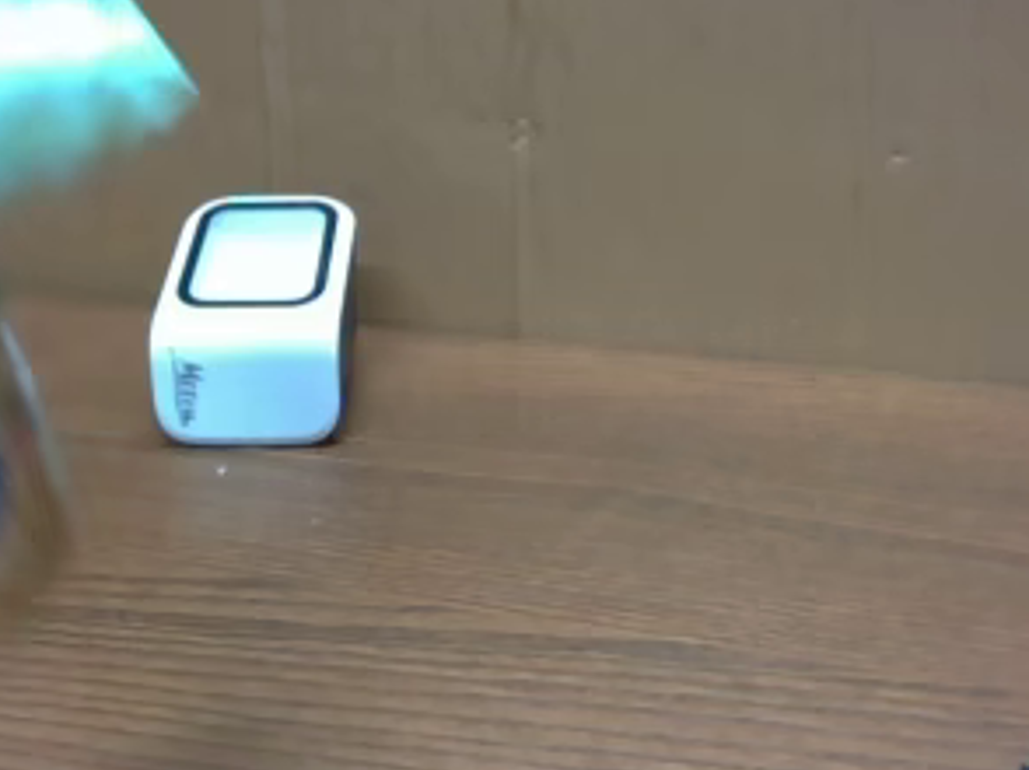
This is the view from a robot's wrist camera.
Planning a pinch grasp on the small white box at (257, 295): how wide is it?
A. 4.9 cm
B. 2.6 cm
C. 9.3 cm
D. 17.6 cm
C. 9.3 cm
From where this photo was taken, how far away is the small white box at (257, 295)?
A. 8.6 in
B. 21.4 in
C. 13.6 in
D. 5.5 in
B. 21.4 in
